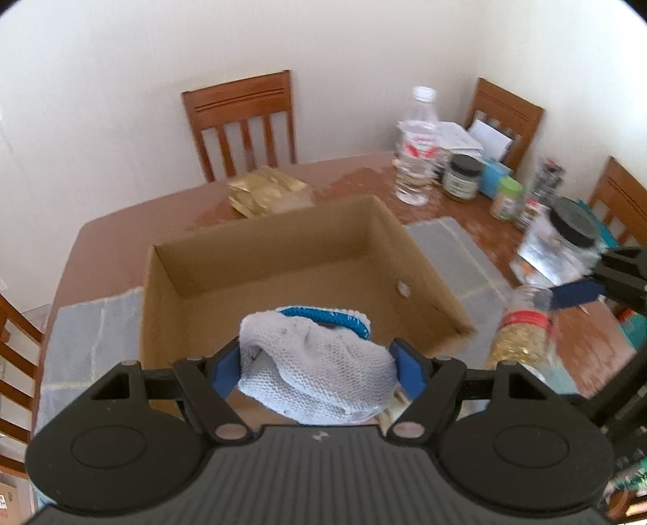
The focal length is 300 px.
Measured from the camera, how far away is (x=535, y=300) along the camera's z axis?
155mm

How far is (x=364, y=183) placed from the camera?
1.934 feet

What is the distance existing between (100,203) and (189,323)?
1026 millimetres

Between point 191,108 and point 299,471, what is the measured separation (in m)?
1.073

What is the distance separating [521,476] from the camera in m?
0.038

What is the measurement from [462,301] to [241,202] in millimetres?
393

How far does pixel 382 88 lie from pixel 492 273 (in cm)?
98.4

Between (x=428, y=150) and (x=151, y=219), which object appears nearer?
(x=428, y=150)

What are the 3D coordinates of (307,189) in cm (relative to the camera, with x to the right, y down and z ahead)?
(-2.2, -13.7, 48.7)

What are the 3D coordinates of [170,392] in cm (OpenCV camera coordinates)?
(-5.0, 4.0, 8.5)

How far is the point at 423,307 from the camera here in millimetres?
318

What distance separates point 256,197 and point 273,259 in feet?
0.432

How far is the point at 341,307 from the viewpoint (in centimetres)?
39.1

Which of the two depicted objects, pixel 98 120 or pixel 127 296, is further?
pixel 98 120

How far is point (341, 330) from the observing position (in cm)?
13.3

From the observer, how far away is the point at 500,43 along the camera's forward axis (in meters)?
0.839

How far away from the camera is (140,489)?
0.118 feet

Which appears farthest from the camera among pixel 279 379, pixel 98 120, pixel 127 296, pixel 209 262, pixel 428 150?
pixel 98 120

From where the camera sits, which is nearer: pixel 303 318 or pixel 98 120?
pixel 303 318

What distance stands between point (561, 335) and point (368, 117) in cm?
109.8

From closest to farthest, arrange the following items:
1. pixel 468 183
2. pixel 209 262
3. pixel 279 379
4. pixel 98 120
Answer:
pixel 279 379, pixel 209 262, pixel 468 183, pixel 98 120

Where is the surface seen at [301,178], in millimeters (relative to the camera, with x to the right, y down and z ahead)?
(-38, -195, 606)

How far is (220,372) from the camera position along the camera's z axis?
0.104 m
